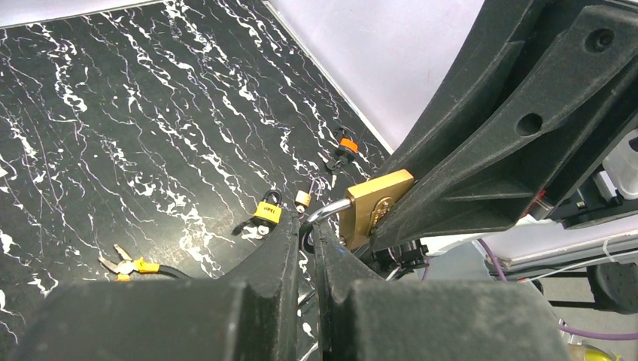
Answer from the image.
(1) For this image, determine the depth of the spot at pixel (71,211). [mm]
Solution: The camera is 490 millimetres from the spot at pixel (71,211).
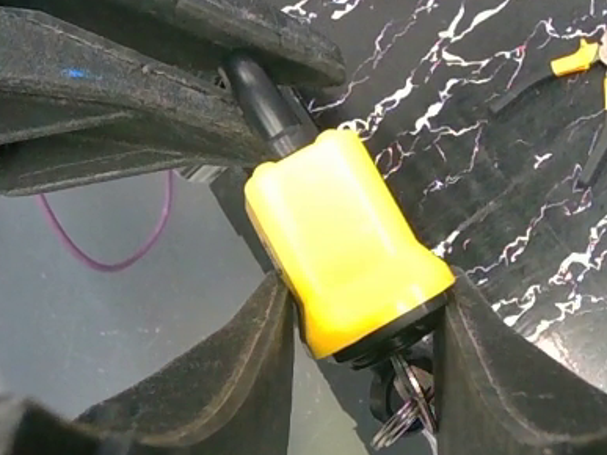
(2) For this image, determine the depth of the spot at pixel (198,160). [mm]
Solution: The camera is 153 millimetres from the spot at pixel (198,160).
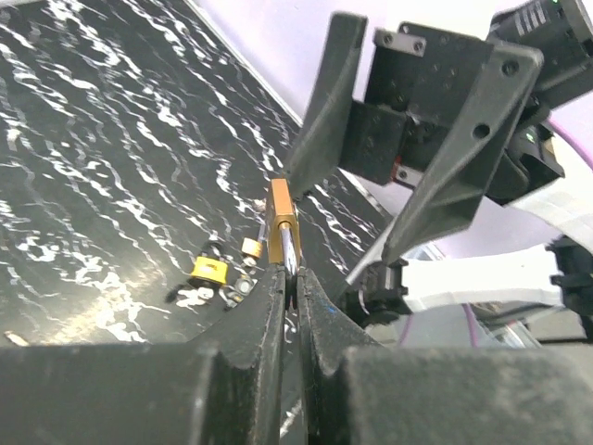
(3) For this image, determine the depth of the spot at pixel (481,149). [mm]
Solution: The camera is 212 millimetres from the spot at pixel (481,149).
